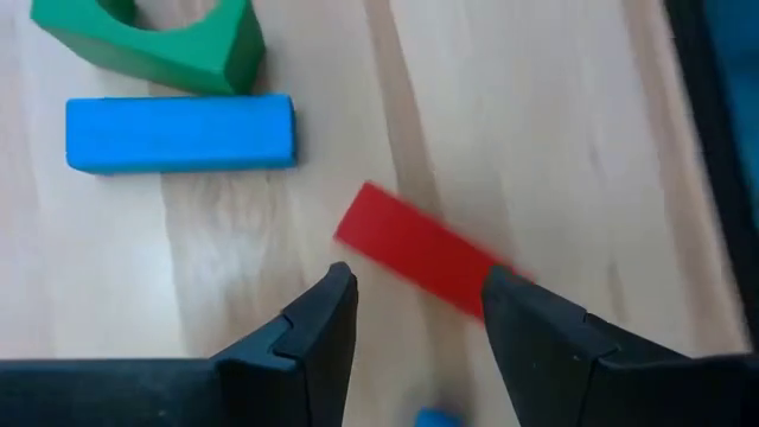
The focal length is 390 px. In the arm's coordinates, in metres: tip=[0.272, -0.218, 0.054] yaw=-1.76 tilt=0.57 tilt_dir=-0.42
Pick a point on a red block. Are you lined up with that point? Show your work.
Red block: at (418, 250)
Spot straight below the gripper: (393, 287)
Error right in the picture: about 0.008 m
Error up in the picture: about 0.015 m
Picture right, in the arm's axes = (cos(yaw), sin(yaw)) = (cos(-1.76), sin(-1.76)) = (-0.188, -0.982)
Picture up, in the arm's axes = (-sin(yaw), cos(yaw)) = (0.982, -0.188)
Move = error right * picture right + error up * picture up = 0.008 * (-0.188, -0.982) + 0.015 * (0.982, -0.188) = (0.013, -0.011) m
Target = tip + move = (0.272, -0.218) + (0.013, -0.011) = (0.285, -0.229) m
Length of the move = sqrt(0.013^2 + (-0.011)^2) = 0.017 m
Lined up (within 0.02 m)? 0.017 < 0.02, so yes
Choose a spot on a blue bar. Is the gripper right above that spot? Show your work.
Blue bar: at (182, 132)
Spot straight below the gripper: (393, 287)
Error right in the picture: about -0.077 m
Error up in the picture: about 0.052 m
Picture right, in the arm's axes = (cos(yaw), sin(yaw)) = (cos(-1.76), sin(-1.76)) = (-0.188, -0.982)
Picture up, in the arm's axes = (-sin(yaw), cos(yaw)) = (0.982, -0.188)
Move = error right * picture right + error up * picture up = -0.077 * (-0.188, -0.982) + 0.052 * (0.982, -0.188) = (0.066, 0.066) m
Target = tip + move = (0.272, -0.218) + (0.066, 0.066) = (0.338, -0.152) m
Length of the move = sqrt(0.066^2 + 0.066^2) = 0.093 m
Lined up (within 0.02 m)? 0.093 >= 0.02, so no
